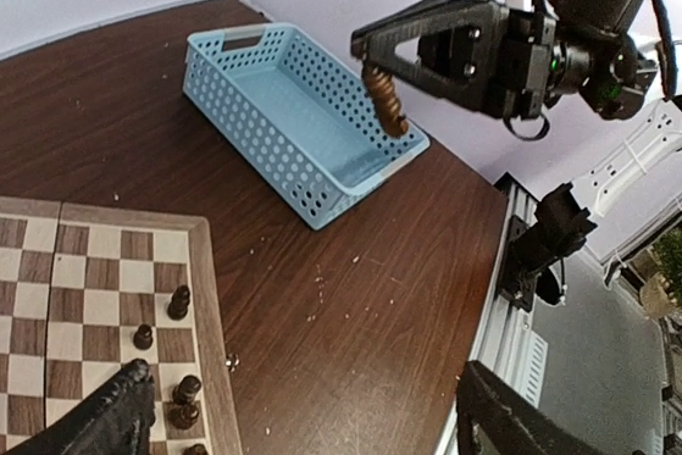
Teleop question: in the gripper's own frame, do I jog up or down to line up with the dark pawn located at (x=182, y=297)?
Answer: Down
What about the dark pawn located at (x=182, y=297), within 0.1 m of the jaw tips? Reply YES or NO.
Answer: NO
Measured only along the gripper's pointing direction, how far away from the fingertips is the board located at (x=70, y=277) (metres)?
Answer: About 0.167 m
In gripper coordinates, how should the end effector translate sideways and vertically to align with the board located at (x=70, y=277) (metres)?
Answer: 0.193 m to the left, 0.111 m down
